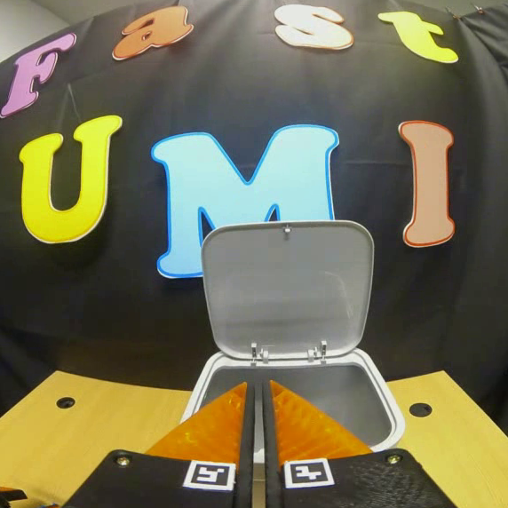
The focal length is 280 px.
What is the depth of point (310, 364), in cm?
34.2
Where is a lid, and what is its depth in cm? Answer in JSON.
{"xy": [287, 269], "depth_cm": 30.6}
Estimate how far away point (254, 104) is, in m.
0.461
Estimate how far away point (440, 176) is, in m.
0.469
